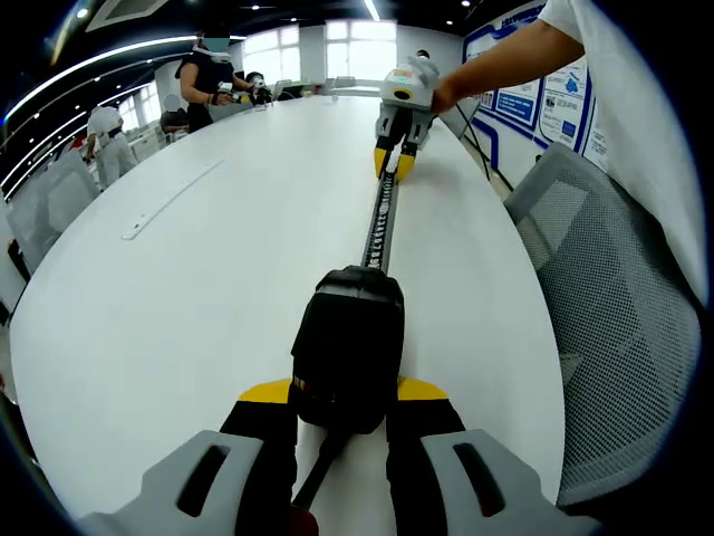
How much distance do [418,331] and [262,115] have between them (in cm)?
120.1

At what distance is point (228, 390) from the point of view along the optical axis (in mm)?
142

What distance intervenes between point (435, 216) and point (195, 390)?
331 millimetres

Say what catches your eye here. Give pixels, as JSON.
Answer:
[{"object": "grey mesh chair", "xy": [608, 312]}]

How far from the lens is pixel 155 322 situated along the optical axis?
0.173 metres

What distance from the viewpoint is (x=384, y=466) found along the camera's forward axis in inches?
4.37

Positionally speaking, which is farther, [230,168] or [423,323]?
[230,168]

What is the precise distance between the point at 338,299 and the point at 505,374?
172 millimetres

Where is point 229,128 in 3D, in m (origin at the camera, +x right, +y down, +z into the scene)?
(-0.515, -0.596, 0.755)

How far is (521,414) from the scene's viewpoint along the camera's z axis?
12.9 centimetres

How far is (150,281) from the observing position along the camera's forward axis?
207mm

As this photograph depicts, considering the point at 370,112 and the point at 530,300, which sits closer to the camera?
the point at 530,300

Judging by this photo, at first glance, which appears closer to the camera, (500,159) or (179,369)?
(179,369)

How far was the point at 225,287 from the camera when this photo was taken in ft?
0.684

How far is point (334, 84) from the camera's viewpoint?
3.989m

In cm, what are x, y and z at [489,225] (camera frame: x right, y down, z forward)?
(19.7, -6.7, 29.4)

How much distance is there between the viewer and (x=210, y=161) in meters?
0.472

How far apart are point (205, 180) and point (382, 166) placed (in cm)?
34.9
